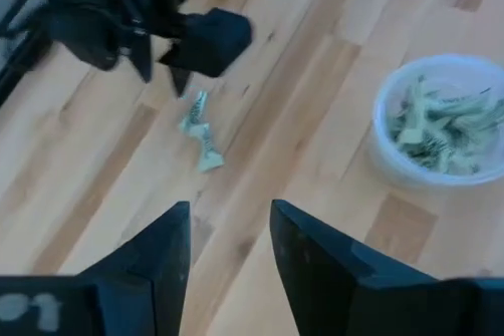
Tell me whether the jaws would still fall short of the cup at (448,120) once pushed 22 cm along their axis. No
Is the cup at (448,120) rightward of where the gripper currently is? Yes
